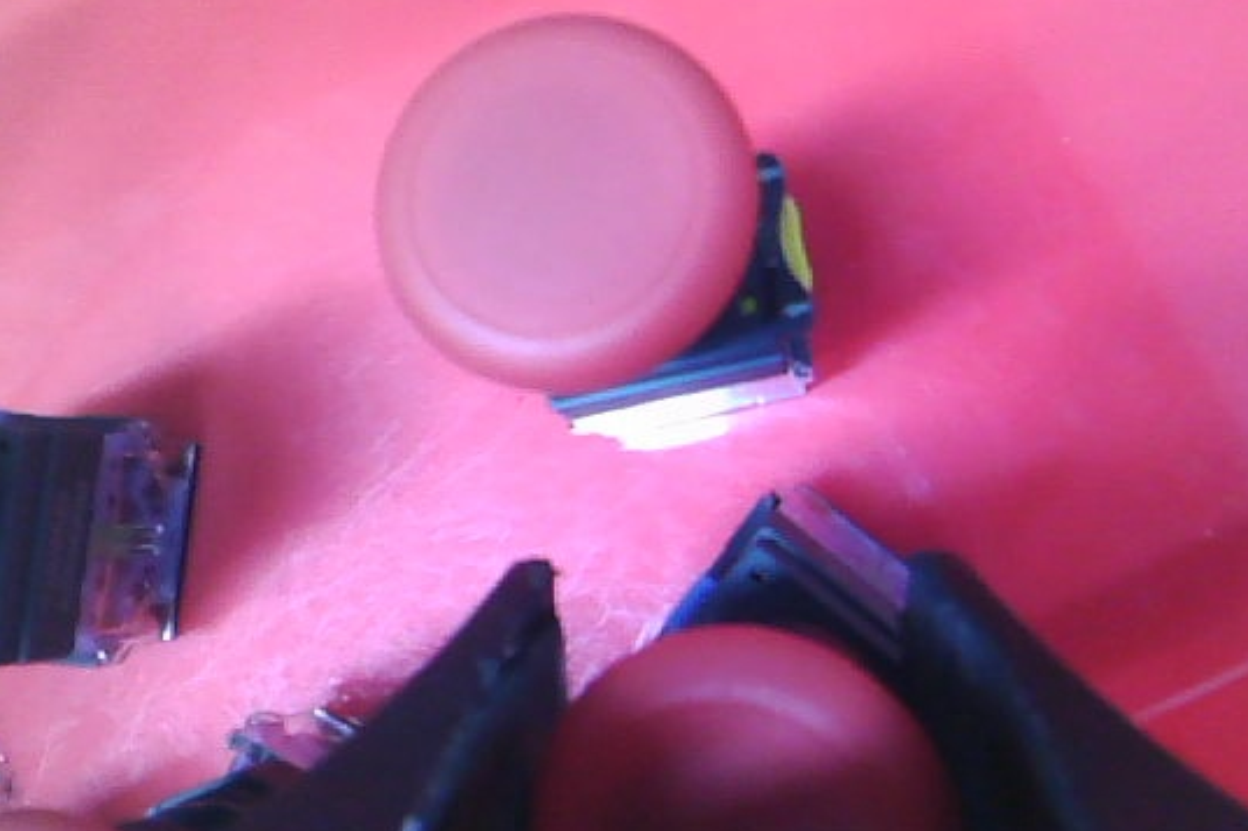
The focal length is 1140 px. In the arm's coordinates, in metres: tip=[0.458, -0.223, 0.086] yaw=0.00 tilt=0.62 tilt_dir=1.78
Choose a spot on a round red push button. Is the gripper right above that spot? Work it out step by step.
Round red push button: pixel (750, 783)
Spot straight below the gripper: (759, 648)
Error right in the image ≈ 0.003 m
Error up in the image ≈ -0.009 m
Image right, in the arm's axes = (cos(yaw), sin(yaw)) = (cos(0.00), sin(0.00)) = (1.000, 0.000)
Image up, in the arm's axes = (-sin(yaw), cos(yaw)) = (0.000, 1.000)
Move = error right * image right + error up * image up = 0.003 * (1.000, 0.000) + (-0.009) * (0.000, 1.000) = (0.003, -0.009) m
New position = tip + move = (0.458, -0.223) + (0.003, -0.009) = (0.461, -0.232) m
Length of the move = sqrt(0.003^2 + (-0.009)^2) = 0.009 m
Lined up (within 0.02 m)? 0.009 < 0.02, so yes
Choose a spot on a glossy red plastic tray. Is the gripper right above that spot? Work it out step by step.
Glossy red plastic tray: pixel (1111, 108)
Spot straight below the gripper: (759, 648)
Error right in the image ≈ 0.051 m
Error up in the image ≈ 0.083 m
Image right, in the arm's axes = (cos(yaw), sin(yaw)) = (cos(0.00), sin(0.00)) = (1.000, 0.000)
Image up, in the arm's axes = (-sin(yaw), cos(yaw)) = (0.000, 1.000)
Move = error right * image right + error up * image up = 0.051 * (1.000, 0.000) + 0.083 * (0.000, 1.000) = (0.051, 0.083) m
New position = tip + move = (0.458, -0.223) + (0.051, 0.083) = (0.509, -0.140) m
Length of the move = sqrt(0.051^2 + 0.083^2) = 0.097 m
Lined up (within 0.02 m)? 0.097 >= 0.02, so no
